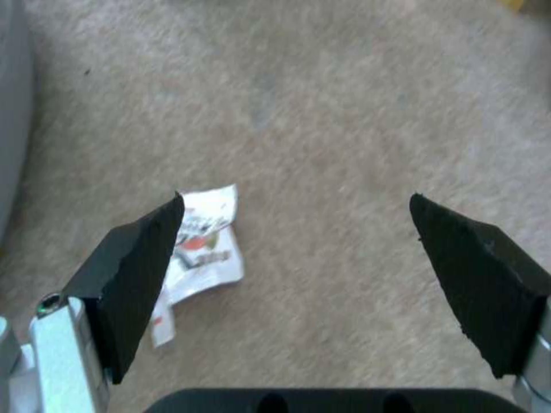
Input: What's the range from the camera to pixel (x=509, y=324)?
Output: 7.4 cm from the camera.
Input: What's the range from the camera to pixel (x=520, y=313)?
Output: 7.1 cm from the camera.
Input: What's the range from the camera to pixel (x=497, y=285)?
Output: 7.8 cm from the camera.
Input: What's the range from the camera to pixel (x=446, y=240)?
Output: 9.9 cm from the camera.
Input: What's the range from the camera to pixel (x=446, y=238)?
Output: 10.0 cm from the camera.
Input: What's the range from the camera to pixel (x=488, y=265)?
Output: 8.1 cm from the camera.
